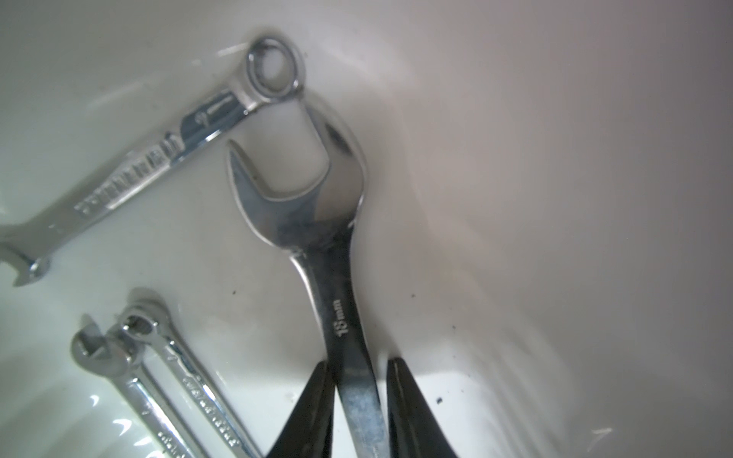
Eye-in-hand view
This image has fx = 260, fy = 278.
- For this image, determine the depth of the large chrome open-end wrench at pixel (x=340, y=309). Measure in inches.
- It's roughly 3.1 in from the lens.
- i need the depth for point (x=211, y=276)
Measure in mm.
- 78 mm or so.
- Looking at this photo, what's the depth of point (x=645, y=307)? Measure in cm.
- Depth: 8.1 cm.
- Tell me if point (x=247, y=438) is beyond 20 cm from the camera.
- No
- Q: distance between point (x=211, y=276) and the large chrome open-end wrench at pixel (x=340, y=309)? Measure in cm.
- roughly 4.1 cm
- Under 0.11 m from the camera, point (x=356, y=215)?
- Yes
